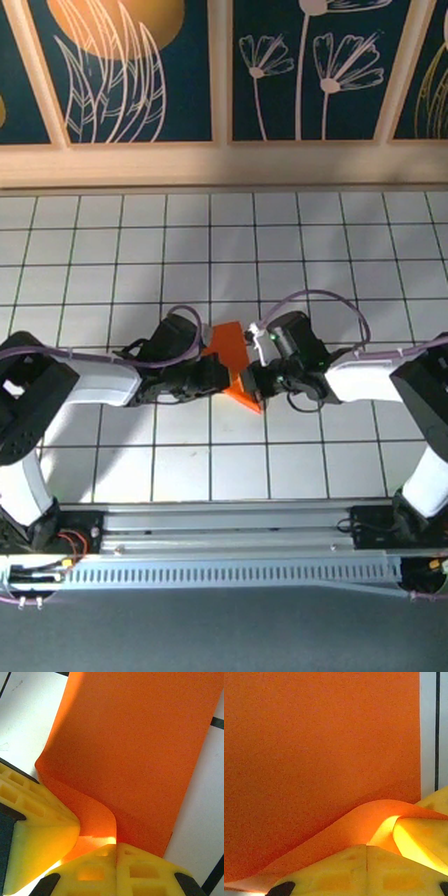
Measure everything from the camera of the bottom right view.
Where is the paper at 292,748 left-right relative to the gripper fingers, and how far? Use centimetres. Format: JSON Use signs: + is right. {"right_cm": -2.2}
